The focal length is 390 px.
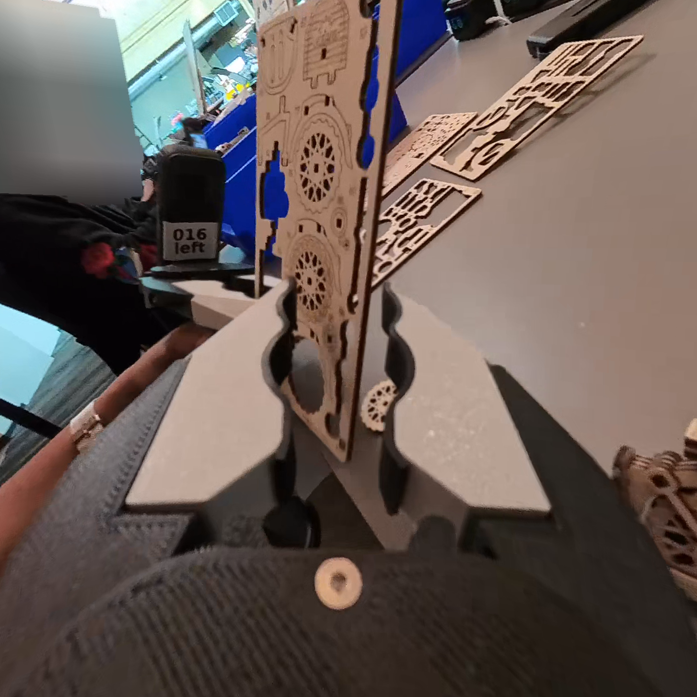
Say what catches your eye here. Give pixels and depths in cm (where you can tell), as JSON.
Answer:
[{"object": "wooden parts sheet", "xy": [324, 165], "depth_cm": 13.8}, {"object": "loose spoked gear", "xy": [379, 406]}]

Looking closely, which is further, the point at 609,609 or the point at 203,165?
the point at 203,165

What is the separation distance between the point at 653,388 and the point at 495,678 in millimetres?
155

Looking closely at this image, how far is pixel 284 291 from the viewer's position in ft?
0.40

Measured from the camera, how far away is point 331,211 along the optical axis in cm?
13.8

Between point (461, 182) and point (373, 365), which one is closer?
point (373, 365)

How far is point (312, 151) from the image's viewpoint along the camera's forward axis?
142mm

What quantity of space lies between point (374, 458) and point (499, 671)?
16.9 cm

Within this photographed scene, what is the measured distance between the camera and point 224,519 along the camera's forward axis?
0.220 ft

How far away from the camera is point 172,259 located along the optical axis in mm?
282

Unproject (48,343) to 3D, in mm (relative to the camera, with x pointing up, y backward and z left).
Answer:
(96, -4706, 3729)

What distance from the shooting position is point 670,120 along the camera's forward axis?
0.24 m

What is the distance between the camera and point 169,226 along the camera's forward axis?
26.8 cm

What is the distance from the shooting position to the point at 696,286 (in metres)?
0.17

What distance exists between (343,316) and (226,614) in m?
0.10

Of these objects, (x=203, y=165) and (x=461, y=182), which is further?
(x=461, y=182)

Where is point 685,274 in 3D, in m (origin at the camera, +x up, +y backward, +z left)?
(0.035, -0.177, -0.154)
